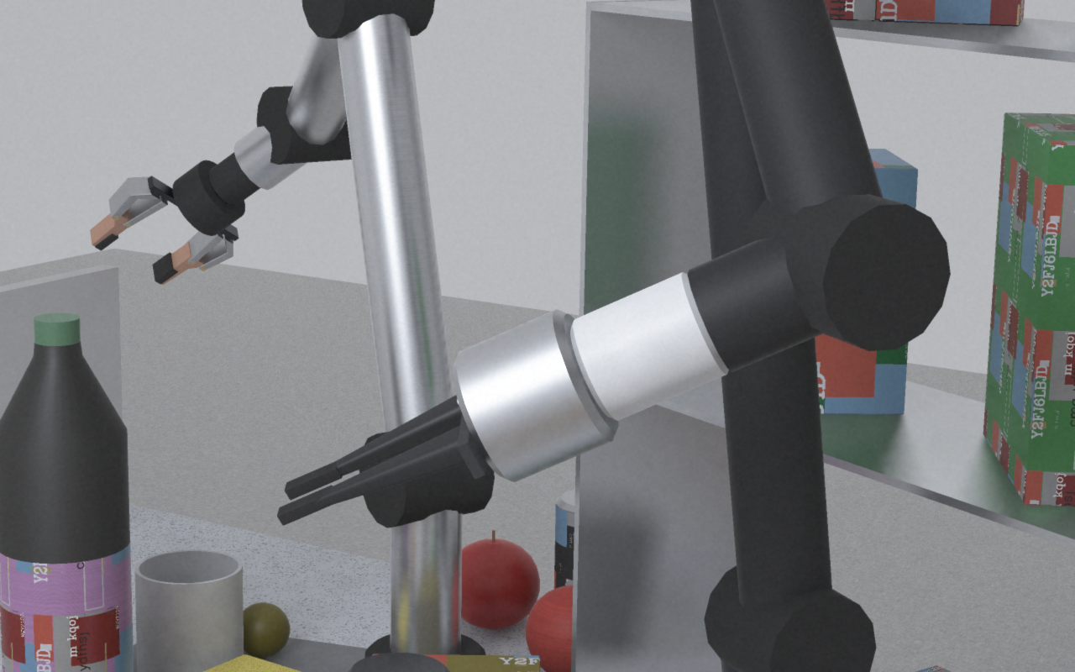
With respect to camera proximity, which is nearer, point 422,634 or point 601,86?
point 601,86

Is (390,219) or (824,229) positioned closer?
(824,229)

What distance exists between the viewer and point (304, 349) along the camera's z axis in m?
6.138

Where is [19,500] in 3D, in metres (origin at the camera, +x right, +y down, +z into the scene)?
(-0.339, 0.108, 1.371)

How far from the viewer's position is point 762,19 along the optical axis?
1.034 m

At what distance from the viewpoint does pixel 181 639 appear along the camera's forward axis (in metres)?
1.555

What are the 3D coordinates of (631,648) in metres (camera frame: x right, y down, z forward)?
(0.069, 0.231, 1.547)

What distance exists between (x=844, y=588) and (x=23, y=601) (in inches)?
116.52

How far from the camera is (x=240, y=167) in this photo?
74.44 inches

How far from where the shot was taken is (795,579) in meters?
1.179

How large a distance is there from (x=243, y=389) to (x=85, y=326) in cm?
371.6

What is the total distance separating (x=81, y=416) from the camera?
53.99 inches

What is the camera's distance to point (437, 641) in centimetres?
154.1

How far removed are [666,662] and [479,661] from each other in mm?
170

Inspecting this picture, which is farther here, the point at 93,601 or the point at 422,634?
the point at 422,634

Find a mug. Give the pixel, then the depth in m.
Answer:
[188, 611], 1.551 m

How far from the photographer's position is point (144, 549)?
189.3cm

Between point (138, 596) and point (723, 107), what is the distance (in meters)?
0.685
